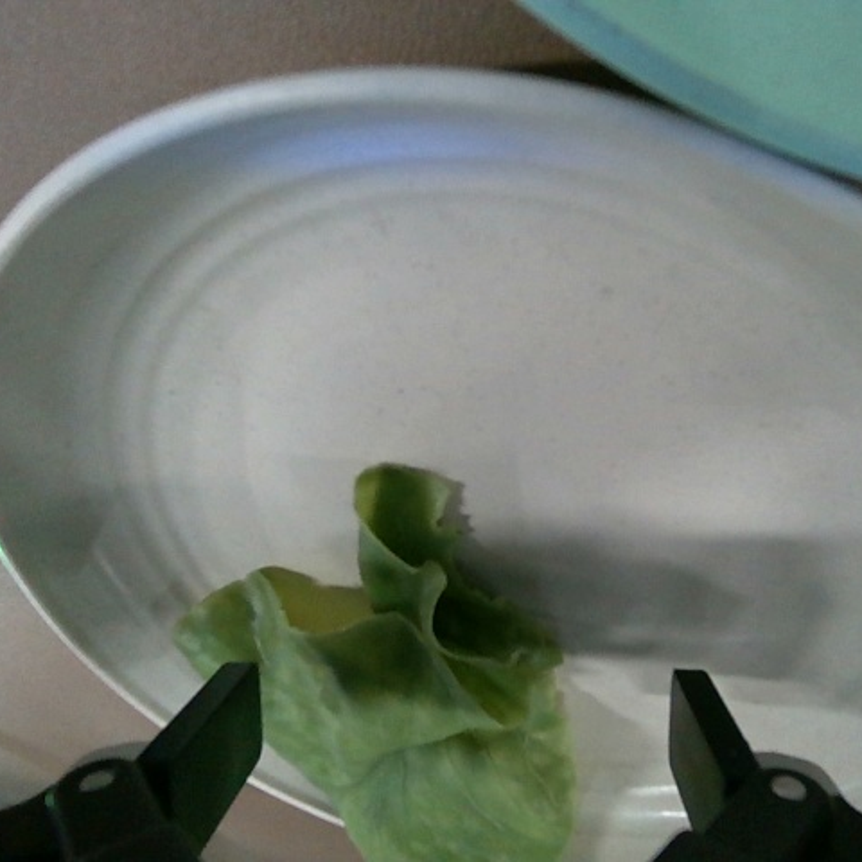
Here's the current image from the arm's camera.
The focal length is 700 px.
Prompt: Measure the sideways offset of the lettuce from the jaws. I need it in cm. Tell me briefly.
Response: 1.1 cm to the left, roughly.

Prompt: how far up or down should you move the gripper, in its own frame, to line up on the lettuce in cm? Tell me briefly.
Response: The lettuce is 0.9 cm up.

